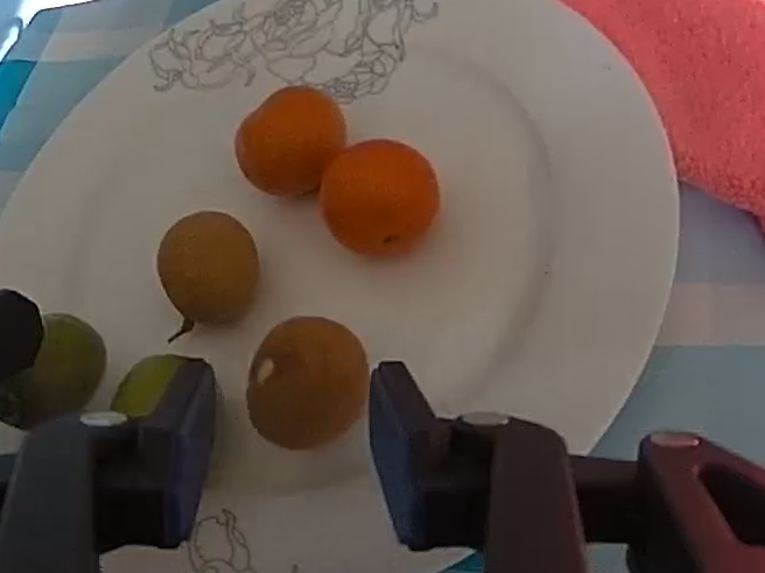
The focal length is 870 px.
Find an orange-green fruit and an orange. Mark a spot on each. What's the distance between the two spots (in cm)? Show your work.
Orange-green fruit: at (208, 254), depth ≈ 22.5 cm
Orange: at (383, 185), depth ≈ 21.0 cm
Difference across the image ≈ 4.7 cm
Depth difference = 22.5 - 21.0 = 1.5 cm
Distance = sqrt(difference across the image^2 + depth difference^2) = sqrt(4.7^2 + 1.5^2) = 4.9 cm
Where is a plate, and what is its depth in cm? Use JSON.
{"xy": [531, 296], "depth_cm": 19.9}
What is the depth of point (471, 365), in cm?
19.6
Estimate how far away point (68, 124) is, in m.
0.295
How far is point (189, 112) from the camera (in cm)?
28.4
